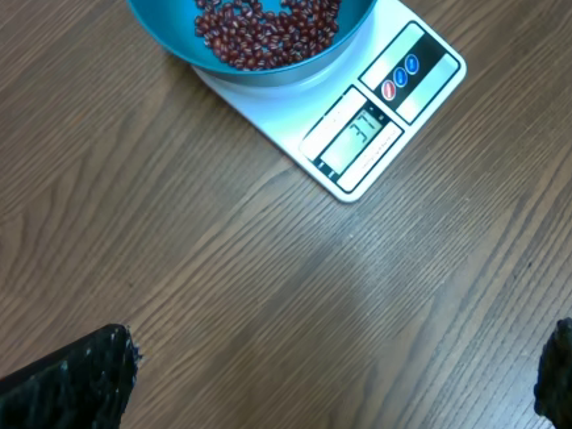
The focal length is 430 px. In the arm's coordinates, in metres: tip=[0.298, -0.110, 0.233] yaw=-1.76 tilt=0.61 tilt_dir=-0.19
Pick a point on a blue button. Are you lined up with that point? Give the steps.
Blue button: at (413, 65)
Going straight down, the gripper lands at: (339, 289)
Offset right in the image ≈ 0.057 m
Offset up in the image ≈ 0.177 m
Image right, in the arm's axes = (cos(yaw), sin(yaw)) = (cos(-1.76), sin(-1.76)) = (-0.188, -0.982)
Image up, in the arm's axes = (-sin(yaw), cos(yaw)) = (0.982, -0.188)
Move = offset right × image right + offset up × image up = 0.057 × (-0.188, -0.982) + 0.177 × (0.982, -0.188) = (0.163, -0.089) m
Target = tip + move = (0.298, -0.110) + (0.163, -0.089) = (0.461, -0.199) m
Length of the move = √(0.163² + (-0.089)²) = 0.186 m
Lined up (within 0.02 m)? 0.186 ≥ 0.02, so no
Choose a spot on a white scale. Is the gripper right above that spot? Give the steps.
White scale: at (339, 119)
Going straight down, the gripper lands at: (339, 289)
Offset right in the image ≈ -0.001 m
Offset up in the image ≈ 0.130 m
Image right, in the arm's axes = (cos(yaw), sin(yaw)) = (cos(-1.76), sin(-1.76)) = (-0.188, -0.982)
Image up, in the arm's axes = (-sin(yaw), cos(yaw)) = (0.982, -0.188)
Move = offset right × image right + offset up × image up = -0.001 × (-0.188, -0.982) + 0.130 × (0.982, -0.188) = (0.128, -0.023) m
Target = tip + move = (0.298, -0.110) + (0.128, -0.023) = (0.426, -0.133) m
Length of the move = √(0.128² + (-0.023)²) = 0.130 m
Lined up (within 0.02 m)? 0.130 ≥ 0.02, so no
